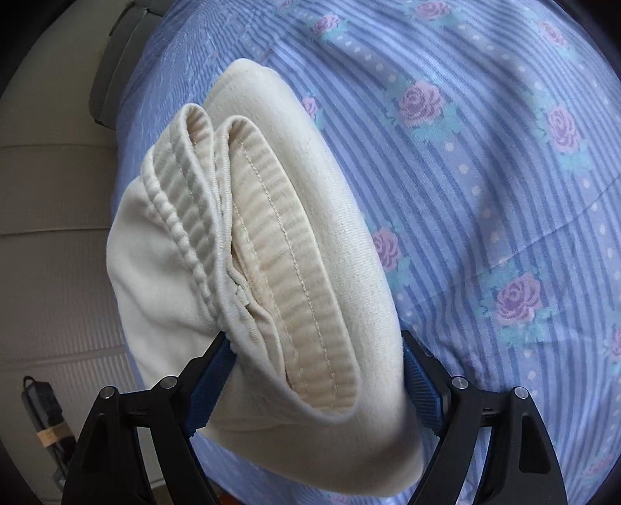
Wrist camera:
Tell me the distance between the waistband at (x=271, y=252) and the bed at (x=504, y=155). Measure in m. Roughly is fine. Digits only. 0.10
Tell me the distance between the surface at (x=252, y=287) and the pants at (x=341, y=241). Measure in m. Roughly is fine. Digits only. 0.04
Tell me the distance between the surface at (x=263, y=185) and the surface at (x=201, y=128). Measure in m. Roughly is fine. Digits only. 0.05
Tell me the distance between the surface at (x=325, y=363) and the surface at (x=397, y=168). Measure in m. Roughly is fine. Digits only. 0.08
